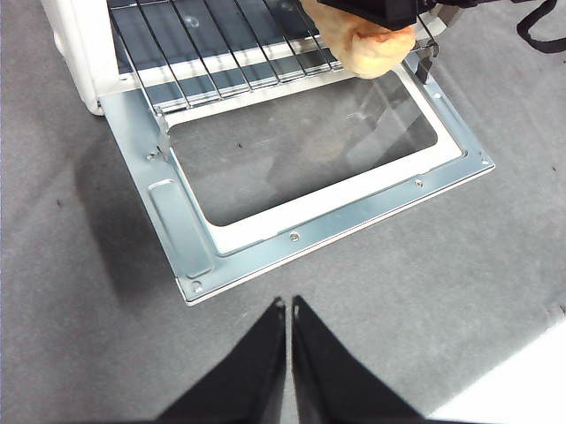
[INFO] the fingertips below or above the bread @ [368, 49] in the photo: below
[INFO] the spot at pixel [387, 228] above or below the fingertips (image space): above
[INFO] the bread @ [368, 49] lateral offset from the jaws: 5.5 centimetres to the right
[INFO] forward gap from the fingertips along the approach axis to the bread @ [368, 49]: 18.8 centimetres
